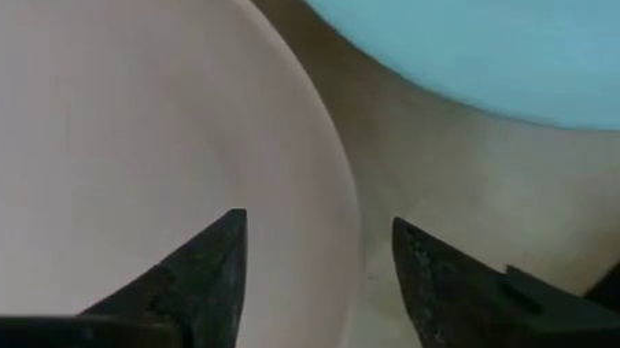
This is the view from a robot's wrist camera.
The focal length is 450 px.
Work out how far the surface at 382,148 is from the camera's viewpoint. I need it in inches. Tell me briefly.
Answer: The surface at 382,148 lies at roughly 4.9 inches from the camera.
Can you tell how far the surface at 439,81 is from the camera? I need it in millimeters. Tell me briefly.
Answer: The surface at 439,81 sits 97 millimeters from the camera.
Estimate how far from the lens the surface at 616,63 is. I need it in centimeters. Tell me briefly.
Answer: Measured from the camera, the surface at 616,63 is 9.9 centimeters away.
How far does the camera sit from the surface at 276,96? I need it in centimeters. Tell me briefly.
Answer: The distance between the lens and the surface at 276,96 is 11.1 centimeters.
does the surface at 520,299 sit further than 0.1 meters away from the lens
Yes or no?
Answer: No
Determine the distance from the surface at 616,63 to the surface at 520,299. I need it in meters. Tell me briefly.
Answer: The surface at 616,63 and the surface at 520,299 sit about 0.064 meters from each other.
